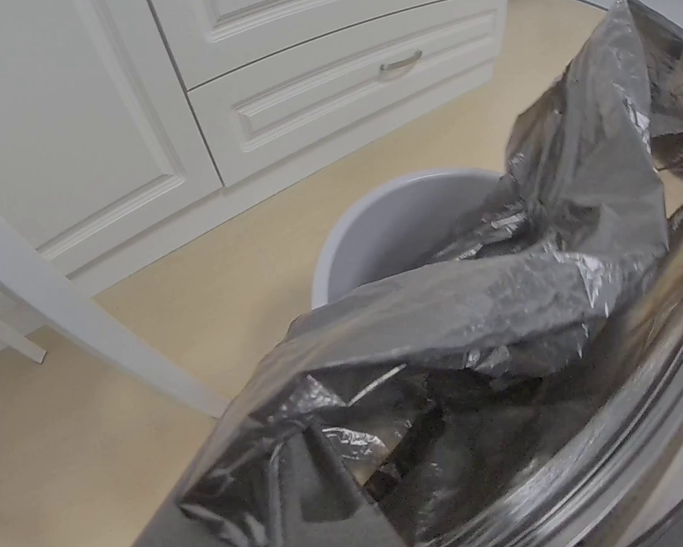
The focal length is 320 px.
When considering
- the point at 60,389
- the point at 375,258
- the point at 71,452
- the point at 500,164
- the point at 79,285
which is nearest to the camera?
the point at 375,258

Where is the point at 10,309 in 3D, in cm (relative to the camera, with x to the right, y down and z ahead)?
(-54.9, 8.4, 37.2)

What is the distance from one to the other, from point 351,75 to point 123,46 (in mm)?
369

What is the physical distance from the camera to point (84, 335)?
0.158 meters

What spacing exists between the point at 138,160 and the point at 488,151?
0.657m

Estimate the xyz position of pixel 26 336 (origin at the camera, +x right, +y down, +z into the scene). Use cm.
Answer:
(-57.8, 14.4, 43.0)

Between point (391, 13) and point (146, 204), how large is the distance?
0.520 m

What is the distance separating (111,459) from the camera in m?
0.350

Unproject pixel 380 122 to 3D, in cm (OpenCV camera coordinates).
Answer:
(8.9, -31.0, 63.7)

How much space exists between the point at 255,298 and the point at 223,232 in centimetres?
15.5

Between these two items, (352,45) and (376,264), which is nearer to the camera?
(376,264)

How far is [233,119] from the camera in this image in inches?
16.64

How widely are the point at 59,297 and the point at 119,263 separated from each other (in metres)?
0.404

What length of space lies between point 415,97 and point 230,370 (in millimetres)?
644

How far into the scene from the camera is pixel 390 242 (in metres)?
0.288

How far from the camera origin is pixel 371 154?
646 mm

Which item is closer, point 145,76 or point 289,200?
point 145,76

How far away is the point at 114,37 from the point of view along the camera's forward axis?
24.4 cm

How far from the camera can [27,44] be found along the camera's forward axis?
182 millimetres

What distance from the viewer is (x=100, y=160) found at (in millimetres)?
332

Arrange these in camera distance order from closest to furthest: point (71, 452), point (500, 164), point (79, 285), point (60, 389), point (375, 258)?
point (375, 258) < point (71, 452) < point (60, 389) < point (79, 285) < point (500, 164)

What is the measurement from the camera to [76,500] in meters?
0.310
